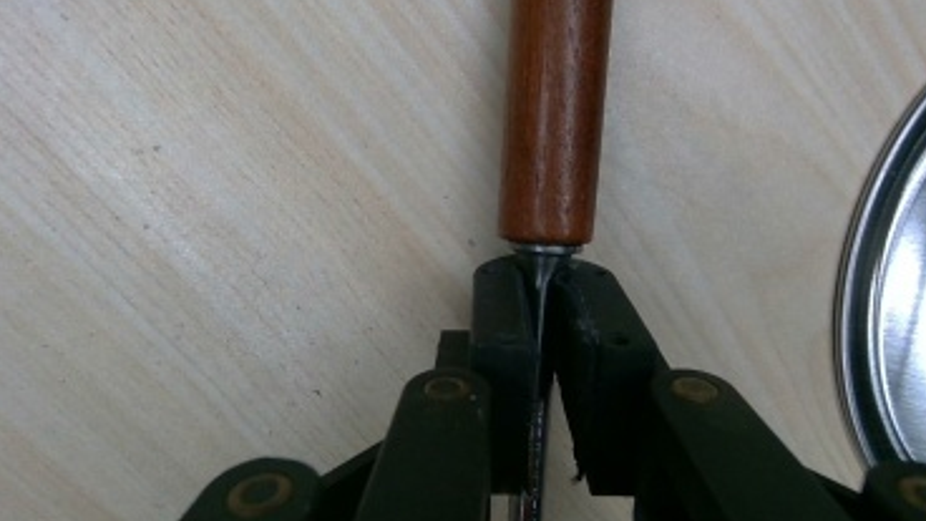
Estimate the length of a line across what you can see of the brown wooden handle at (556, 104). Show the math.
Real size ≈ 1.4 cm
Opposite edges: (506, 101), (601, 108)
Size in pixels = √((601 − 506)² + (108 − 101)²) = 95 px
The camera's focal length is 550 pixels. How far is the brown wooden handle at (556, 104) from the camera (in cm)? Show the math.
Depth = focal length × real size / size in pixels = 550 × 1.4 / 95 = 8.1 cm
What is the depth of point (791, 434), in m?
0.130
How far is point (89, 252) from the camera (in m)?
0.100
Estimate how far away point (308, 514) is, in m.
0.055
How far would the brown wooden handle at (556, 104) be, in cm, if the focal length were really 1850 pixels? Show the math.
Depth = focal length × real size / size in pixels = 1850 × 1.4 / 95 = 27.3 cm
